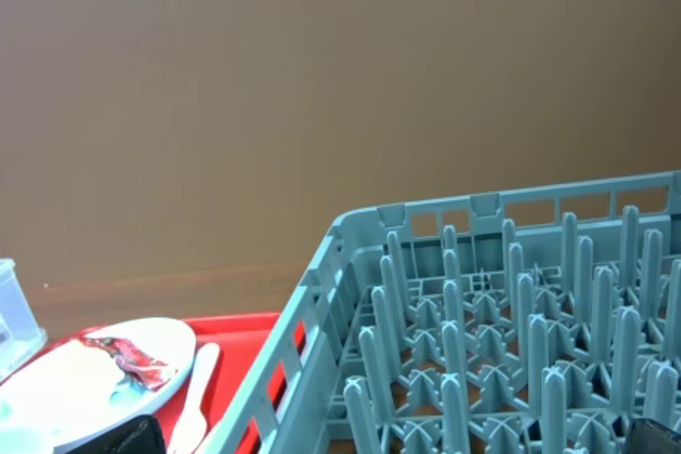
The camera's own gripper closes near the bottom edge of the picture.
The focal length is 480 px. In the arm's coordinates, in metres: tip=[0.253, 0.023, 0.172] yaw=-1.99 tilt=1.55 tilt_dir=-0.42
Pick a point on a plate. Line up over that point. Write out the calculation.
Plate: pixel (67, 396)
Where the gripper would land: below the picture
Error right in the picture ~ -0.315 m
Error up in the picture ~ 0.253 m
Picture right, in the arm's axes = (cos(yaw), sin(yaw)) = (cos(-1.99), sin(-1.99)) = (-0.407, -0.913)
Picture up, in the arm's axes = (-sin(yaw), cos(yaw)) = (0.913, -0.407)
Move = error right * picture right + error up * picture up = -0.315 * (-0.407, -0.913) + 0.253 * (0.913, -0.407) = (0.359, 0.185) m
Goal = tip + move = (0.253, 0.023) + (0.359, 0.185) = (0.612, 0.208) m
Distance to move = sqrt(0.359**2 + 0.185**2) = 0.404 m
Lined up already (within 0.02 m)? 0.404 >= 0.02, so no
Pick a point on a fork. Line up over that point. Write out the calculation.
Fork: pixel (189, 426)
Where the gripper would land: below the picture
Error right in the picture ~ -0.190 m
Error up in the picture ~ 0.210 m
Picture right, in the arm's axes = (cos(yaw), sin(yaw)) = (cos(-1.99), sin(-1.99)) = (-0.407, -0.913)
Picture up, in the arm's axes = (-sin(yaw), cos(yaw)) = (0.913, -0.407)
Move = error right * picture right + error up * picture up = -0.190 * (-0.407, -0.913) + 0.210 * (0.913, -0.407) = (0.269, 0.088) m
Goal = tip + move = (0.253, 0.023) + (0.269, 0.088) = (0.522, 0.111) m
Distance to move = sqrt(0.269**2 + 0.088**2) = 0.283 m
Lined up already (within 0.02 m)? 0.283 >= 0.02, so no
